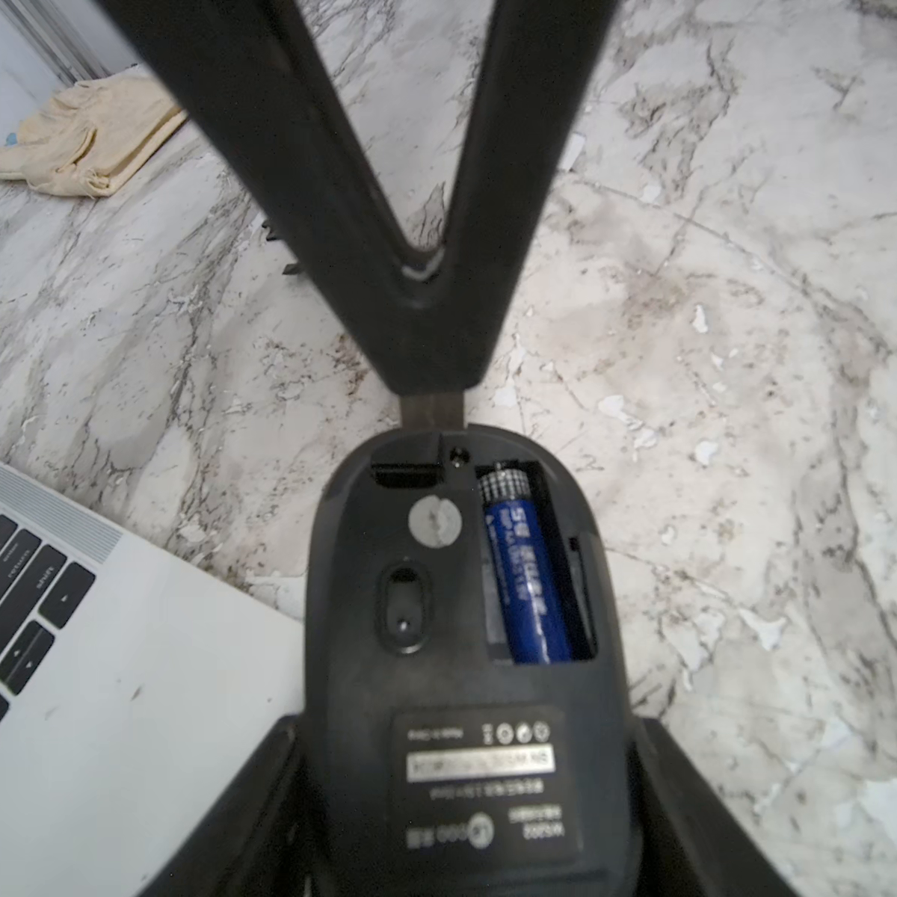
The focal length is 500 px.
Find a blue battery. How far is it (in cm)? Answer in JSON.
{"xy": [538, 640], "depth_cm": 8.1}
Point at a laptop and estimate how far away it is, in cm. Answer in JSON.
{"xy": [15, 693], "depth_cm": 14.6}
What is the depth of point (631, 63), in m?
0.214
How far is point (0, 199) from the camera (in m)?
0.416
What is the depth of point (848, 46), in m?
0.174
